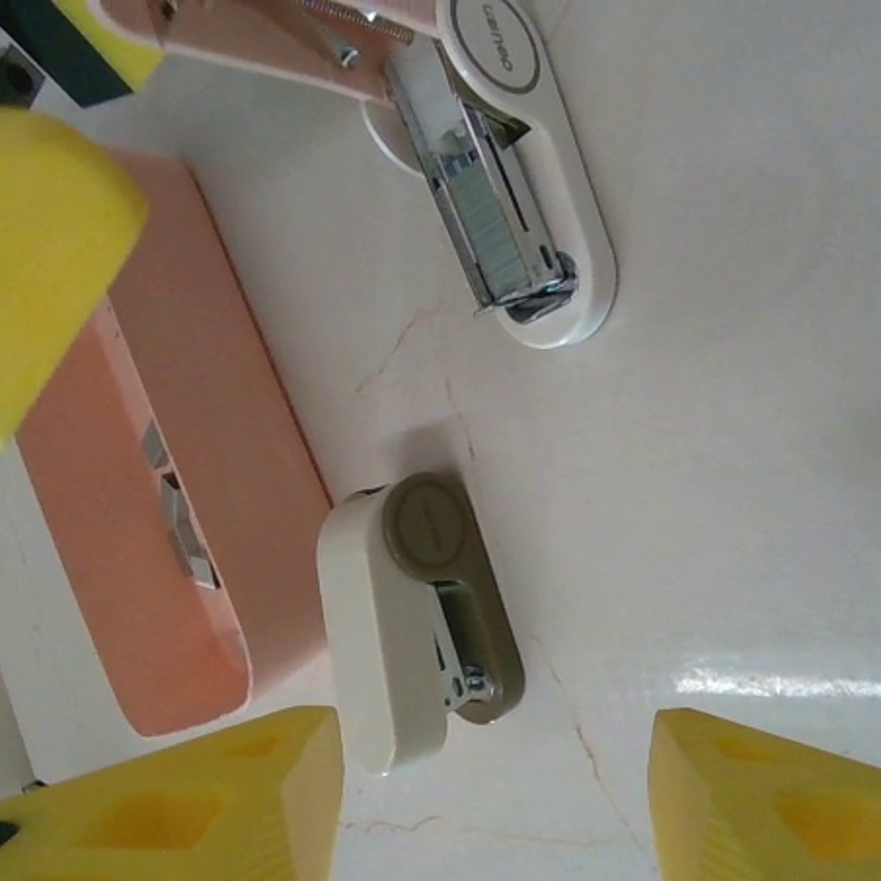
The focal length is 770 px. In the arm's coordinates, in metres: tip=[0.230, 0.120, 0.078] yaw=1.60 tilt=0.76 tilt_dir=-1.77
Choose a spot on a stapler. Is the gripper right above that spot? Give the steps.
Stapler: at (421, 644)
Where the gripper would land: (747, 568)
Offset right in the image: about -0.064 m
Offset up in the image: about -0.031 m
Image right, in the arm's axes = (cos(yaw), sin(yaw)) = (cos(1.60), sin(1.60)) = (-0.029, 1.000)
Image up, in the arm's axes = (-sin(yaw), cos(yaw)) = (-1.000, -0.029)
Move = offset right * image right + offset up * image up = -0.064 * (-0.029, 1.000) + (-0.031) * (-1.000, -0.029) = (0.033, -0.063) m
Goal = tip + move = (0.230, 0.120) + (0.033, -0.063) = (0.263, 0.057) m
Length of the move = sqrt(0.033^2 + (-0.063)^2) = 0.071 m
Lined up (within 0.02 m)? 0.071 >= 0.02, so no
